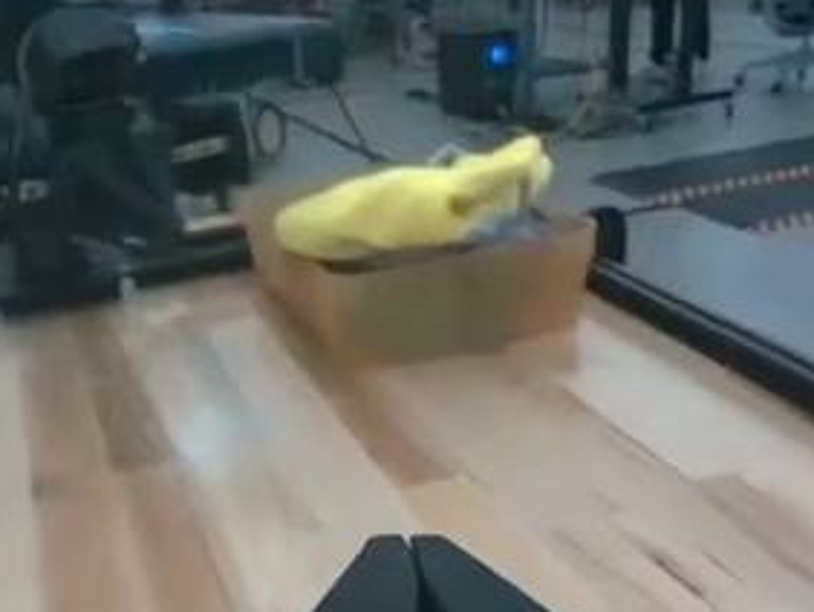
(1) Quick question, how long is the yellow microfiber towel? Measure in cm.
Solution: 17.5 centimetres
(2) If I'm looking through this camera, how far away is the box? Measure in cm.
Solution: 59.0 centimetres
